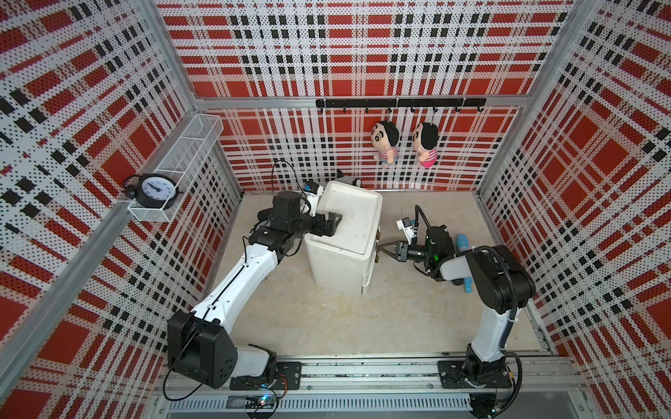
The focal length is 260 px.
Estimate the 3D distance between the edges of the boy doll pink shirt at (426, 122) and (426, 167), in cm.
17.2
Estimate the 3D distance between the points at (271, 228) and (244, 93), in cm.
57.2
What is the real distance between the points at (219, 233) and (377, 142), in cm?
77.1
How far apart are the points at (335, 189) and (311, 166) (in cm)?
34.3
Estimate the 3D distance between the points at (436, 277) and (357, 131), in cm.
63.7
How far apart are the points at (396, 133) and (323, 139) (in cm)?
30.7
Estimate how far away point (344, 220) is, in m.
0.823
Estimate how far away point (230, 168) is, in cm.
115.2
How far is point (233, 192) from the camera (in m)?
1.223
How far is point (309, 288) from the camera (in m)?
0.930
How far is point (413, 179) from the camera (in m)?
1.263
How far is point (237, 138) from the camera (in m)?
1.051
